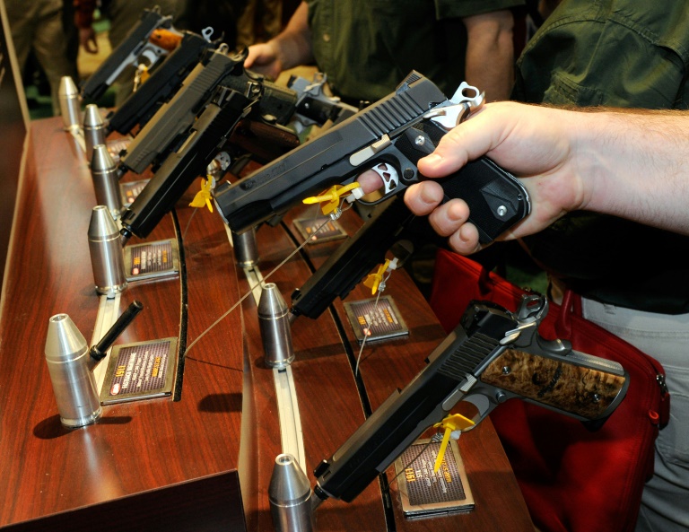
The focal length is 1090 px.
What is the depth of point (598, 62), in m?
0.813
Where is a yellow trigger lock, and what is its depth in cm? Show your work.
Location: (449, 429)
Opposite edges: (433, 472), (460, 414)
Size in pixels = √((460 − 433)² + (472 − 414)²) = 64 px
Real size ≈ 4.3 cm
Distance = focal length × real size / size in pixels = 1090 × 4.3 / 64 = 73.2 cm
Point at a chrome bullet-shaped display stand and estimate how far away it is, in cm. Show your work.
Location: (71, 373)
Opposite edges: (57, 314), (82, 425)
Size in pixels = √((82 − 57)² + (425 − 314)²) = 114 px
Real size ≈ 7.6 cm
Distance = focal length × real size / size in pixels = 1090 × 7.6 / 114 = 72.7 cm
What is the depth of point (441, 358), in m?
0.696
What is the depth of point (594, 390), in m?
0.723
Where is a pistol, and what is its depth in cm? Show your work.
Location: (478, 380)
Opposite edges: (314, 472), (613, 361)
Size in pixels = √((613 − 314)² + (472 − 361)²) = 319 px
Real size ≈ 20.6 cm
Distance = focal length × real size / size in pixels = 1090 × 20.6 / 319 = 70.4 cm
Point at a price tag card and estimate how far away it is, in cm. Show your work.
Location: (431, 483)
Opposite edges: (406, 449), (458, 511)
Size in pixels = √((458 − 406)² + (511 − 449)²) = 81 px
Real size ≈ 5.6 cm
Distance = focal length × real size / size in pixels = 1090 × 5.6 / 81 = 75.4 cm
